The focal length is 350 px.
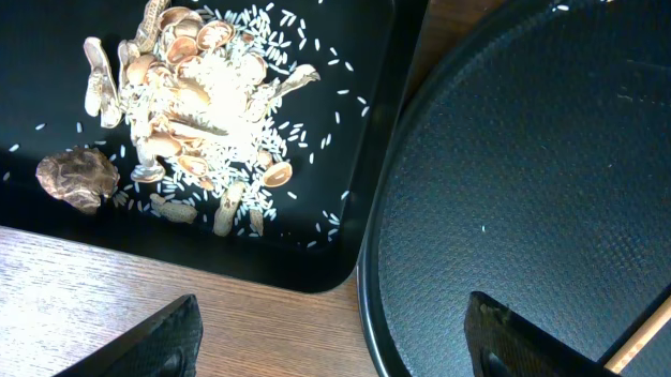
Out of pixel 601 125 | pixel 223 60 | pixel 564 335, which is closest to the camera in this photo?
pixel 223 60

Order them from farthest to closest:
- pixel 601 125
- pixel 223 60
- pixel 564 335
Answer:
pixel 564 335 → pixel 601 125 → pixel 223 60

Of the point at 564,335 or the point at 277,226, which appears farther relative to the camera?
the point at 564,335

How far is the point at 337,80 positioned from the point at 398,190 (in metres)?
0.076

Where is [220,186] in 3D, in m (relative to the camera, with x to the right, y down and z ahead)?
(-0.070, -0.001, 0.213)

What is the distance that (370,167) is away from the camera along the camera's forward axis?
0.207 metres

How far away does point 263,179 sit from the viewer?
212mm

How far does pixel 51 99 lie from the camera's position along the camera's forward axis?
0.658ft

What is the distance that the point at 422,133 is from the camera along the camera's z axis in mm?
213

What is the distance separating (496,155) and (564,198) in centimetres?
5.5

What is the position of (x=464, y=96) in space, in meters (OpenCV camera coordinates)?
(0.079, -0.056, 0.211)

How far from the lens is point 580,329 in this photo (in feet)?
0.788

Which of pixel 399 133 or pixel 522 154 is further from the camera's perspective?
pixel 522 154

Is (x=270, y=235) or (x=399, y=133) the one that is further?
(x=270, y=235)

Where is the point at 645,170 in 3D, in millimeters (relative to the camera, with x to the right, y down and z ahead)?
(201, -11, 223)

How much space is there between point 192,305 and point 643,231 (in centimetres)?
28.1

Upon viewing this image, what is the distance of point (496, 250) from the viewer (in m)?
0.228

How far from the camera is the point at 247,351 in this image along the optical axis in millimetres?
233

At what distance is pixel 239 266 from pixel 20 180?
144mm

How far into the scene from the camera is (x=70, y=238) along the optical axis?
0.179m

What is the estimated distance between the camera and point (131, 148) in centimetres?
20.6

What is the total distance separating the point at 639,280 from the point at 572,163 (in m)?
0.098

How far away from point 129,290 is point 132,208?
0.057m
